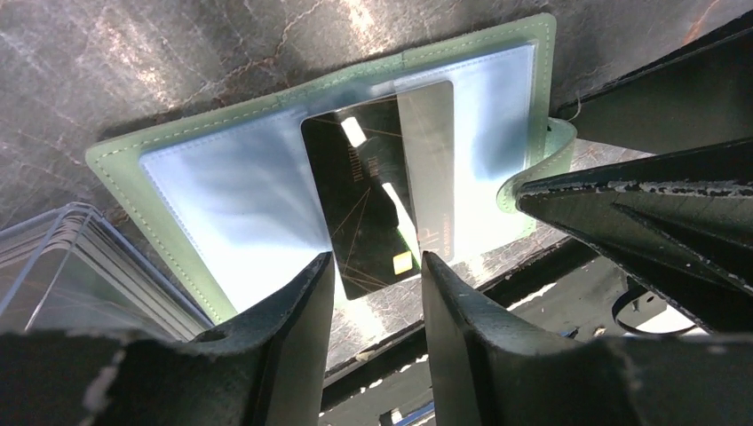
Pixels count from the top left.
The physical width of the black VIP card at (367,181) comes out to 0.052 metres.
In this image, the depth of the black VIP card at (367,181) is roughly 0.141 metres.
